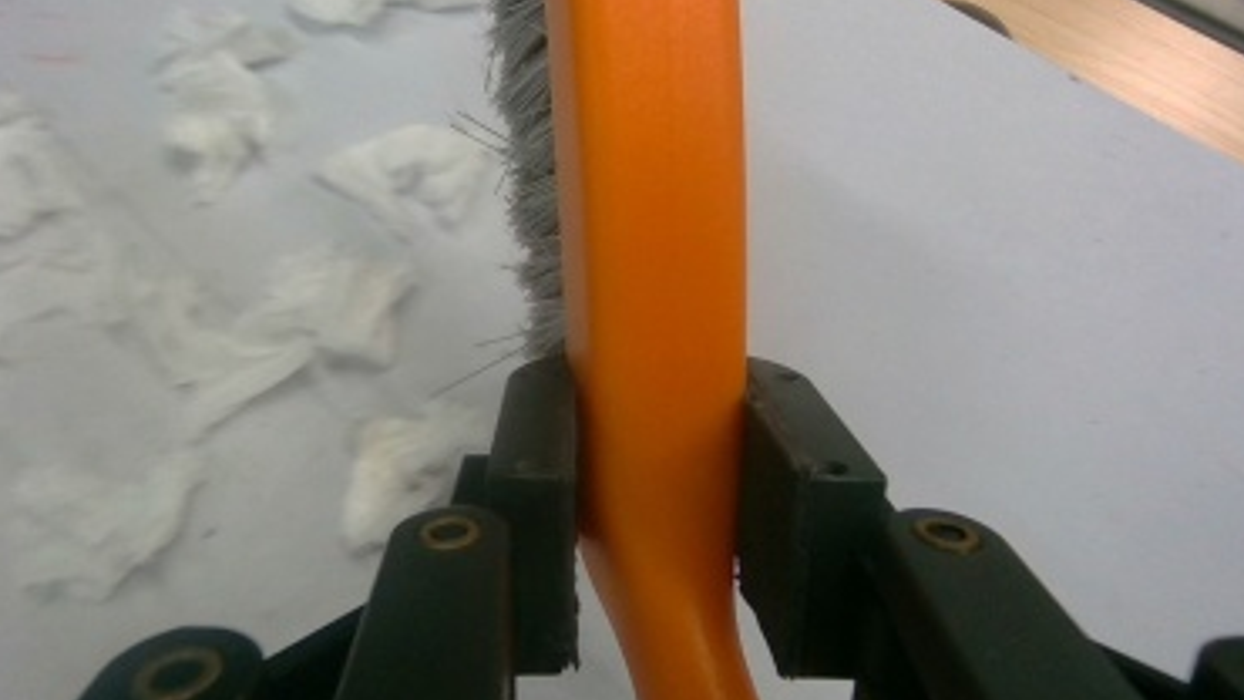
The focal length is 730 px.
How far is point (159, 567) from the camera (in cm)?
19.5
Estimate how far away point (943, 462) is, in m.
0.220
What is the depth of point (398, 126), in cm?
26.7
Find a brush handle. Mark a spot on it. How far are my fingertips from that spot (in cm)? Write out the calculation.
Where the fingertips would meet: pixel (644, 418), depth ≈ 11.2 cm
Brush handle: pixel (657, 307), depth ≈ 8.9 cm
Forward = object depth - fingertip depth = 8.9 - 11.2 = -2.3 cm
Right of the fingertips ≈ 0.0 cm
Down from the fingertips ≈ -1.5 cm
Total distance = sqrt(forward^2 + right^2 + down^2) = sqrt((-2.3)^2 + 0.0^2 + (-1.5)^2) = 2.7 cm
